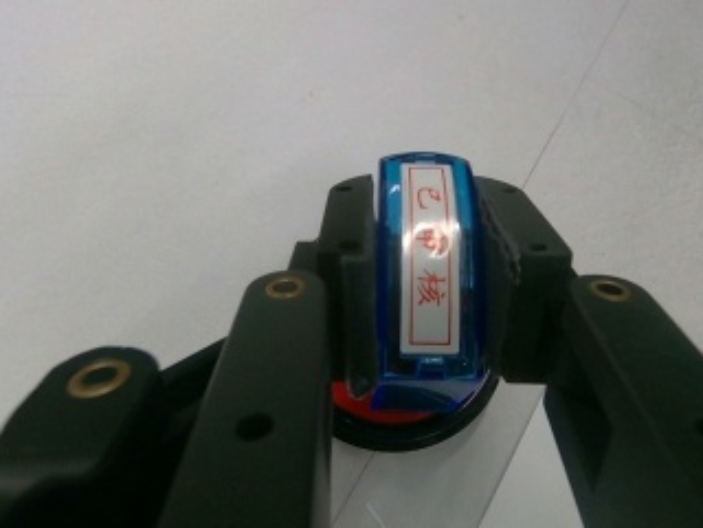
What's the depth of pixel x=216, y=62 in this frame in cm? No need to be exact. Just the number. -> 18
the depth at pixel x=315, y=344 in cm? No need to be exact. Just the number. -> 7
Tell me how far into the scene pixel x=414, y=502 sits, measured from the camera. Measure in cm. No need to be exact. Just the number. -> 13
Find out if pixel x=495, y=507 is farther than 30 cm from the camera
Answer yes or no. -> no
Please compare pixel x=444, y=315 and pixel x=295, y=174 and say which is nearer to the camera. -> pixel x=444, y=315
Depth reading at pixel x=438, y=306 in cm? No need to be exact. Just the number. -> 9
